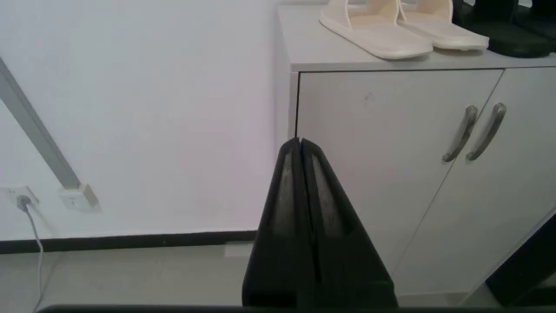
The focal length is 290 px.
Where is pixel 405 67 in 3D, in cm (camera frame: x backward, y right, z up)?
(-28.1, 12.7, 9.2)

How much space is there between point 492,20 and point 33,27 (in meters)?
0.645

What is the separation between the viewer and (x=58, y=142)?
0.568 m

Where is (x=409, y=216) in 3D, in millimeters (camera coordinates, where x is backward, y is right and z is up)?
(-438, 205, -88)

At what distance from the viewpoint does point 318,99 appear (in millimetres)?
290

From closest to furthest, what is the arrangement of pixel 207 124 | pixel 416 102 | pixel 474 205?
pixel 416 102 → pixel 474 205 → pixel 207 124

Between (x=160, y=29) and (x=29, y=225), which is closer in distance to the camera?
(x=160, y=29)

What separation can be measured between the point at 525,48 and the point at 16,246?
1.092m

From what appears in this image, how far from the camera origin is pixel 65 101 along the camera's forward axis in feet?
1.701

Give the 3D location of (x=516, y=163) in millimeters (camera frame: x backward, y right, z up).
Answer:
(-374, 319, -4)

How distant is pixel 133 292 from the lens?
0.704m

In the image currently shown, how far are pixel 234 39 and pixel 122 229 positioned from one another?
22.29 inches

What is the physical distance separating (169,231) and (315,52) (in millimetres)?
644

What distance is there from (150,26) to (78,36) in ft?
0.387

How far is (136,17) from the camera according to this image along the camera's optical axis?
44.7 centimetres

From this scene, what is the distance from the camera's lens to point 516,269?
0.649 m

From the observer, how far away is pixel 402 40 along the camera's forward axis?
27.3 cm

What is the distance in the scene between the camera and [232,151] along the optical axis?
607mm

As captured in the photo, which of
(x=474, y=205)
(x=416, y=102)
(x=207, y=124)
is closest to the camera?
(x=416, y=102)

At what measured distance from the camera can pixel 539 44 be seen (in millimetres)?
285

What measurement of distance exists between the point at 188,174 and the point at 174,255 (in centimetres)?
27.5

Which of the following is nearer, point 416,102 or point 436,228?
point 416,102

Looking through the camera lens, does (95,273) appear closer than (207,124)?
No
